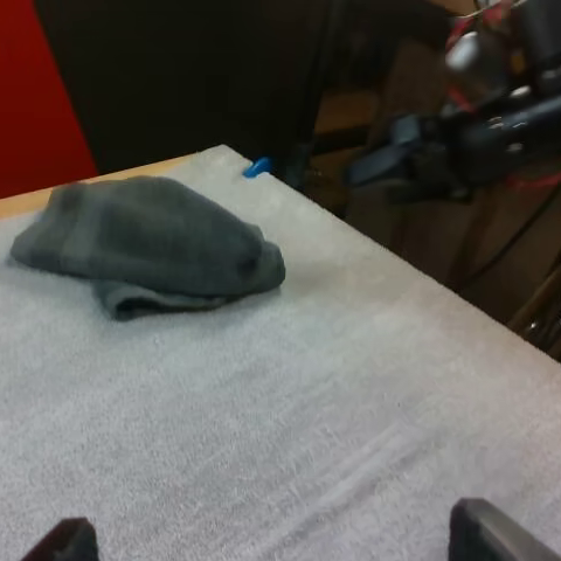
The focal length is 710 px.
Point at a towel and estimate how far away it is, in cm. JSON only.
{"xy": [159, 248], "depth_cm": 64.8}
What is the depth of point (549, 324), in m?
1.167
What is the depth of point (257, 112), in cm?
133.4
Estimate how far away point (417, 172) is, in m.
0.542
